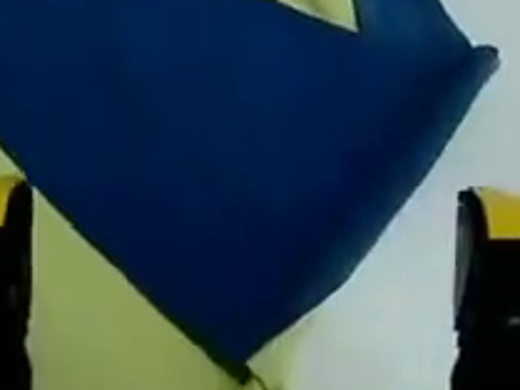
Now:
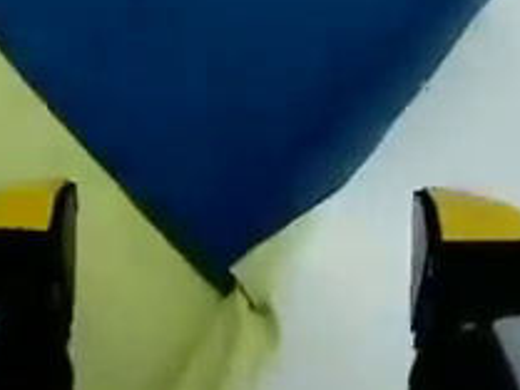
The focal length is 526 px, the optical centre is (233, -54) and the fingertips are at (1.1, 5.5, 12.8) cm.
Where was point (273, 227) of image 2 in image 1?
[284, 324]
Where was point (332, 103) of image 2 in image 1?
[334, 203]
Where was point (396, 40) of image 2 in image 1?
[396, 135]
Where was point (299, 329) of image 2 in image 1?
out of view
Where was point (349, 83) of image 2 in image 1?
[350, 182]
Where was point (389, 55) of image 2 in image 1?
[389, 150]
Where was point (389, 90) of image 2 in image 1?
[389, 185]
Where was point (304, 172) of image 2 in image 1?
[310, 270]
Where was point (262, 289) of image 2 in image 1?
[276, 378]
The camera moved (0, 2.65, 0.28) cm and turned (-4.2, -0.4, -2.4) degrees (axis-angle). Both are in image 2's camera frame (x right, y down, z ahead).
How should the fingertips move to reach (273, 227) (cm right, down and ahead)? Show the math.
Same point in image 1: (284, 324)
Lens distortion: too large to triangulate
Estimated depth: about 14.7 cm
Right of the camera: about 1.2 cm
Down from the camera: about 8.8 cm
From the fingertips = (right, down, depth) - fingertips = (1.2, 8.8, 14.7) - (1.1, 5.5, 12.8) = (0.1, 3.3, 1.9) cm
Would closing now pinch that exact spot? no
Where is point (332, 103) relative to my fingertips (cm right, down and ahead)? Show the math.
Same point in image 1: (334, 203)
Lens distortion: too large to triangulate
Estimated depth: about 17.7 cm
Right of the camera: about 3.5 cm
Down from the camera: about 5.5 cm
From the fingertips = (right, down, depth) - fingertips = (3.5, 5.5, 17.7) - (1.1, 5.5, 12.8) = (2.4, 0.0, 4.9) cm
Would closing now pinch that exact spot? no
